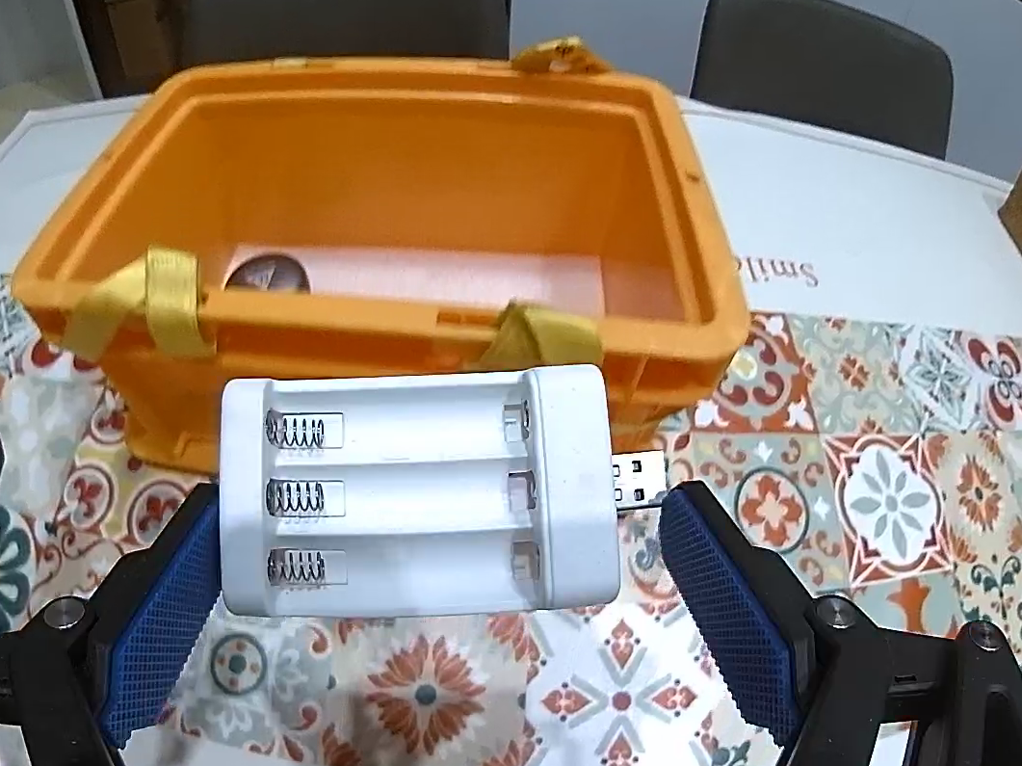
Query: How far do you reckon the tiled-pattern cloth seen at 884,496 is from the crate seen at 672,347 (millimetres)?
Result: ~245 mm
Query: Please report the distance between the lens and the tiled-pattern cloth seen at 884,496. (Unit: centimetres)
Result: ~28.5 cm
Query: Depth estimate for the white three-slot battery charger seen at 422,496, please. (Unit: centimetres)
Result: ~10.9 cm
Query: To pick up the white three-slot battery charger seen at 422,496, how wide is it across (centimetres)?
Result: ~4.6 cm
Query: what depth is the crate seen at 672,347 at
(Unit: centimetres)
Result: ~18.0 cm
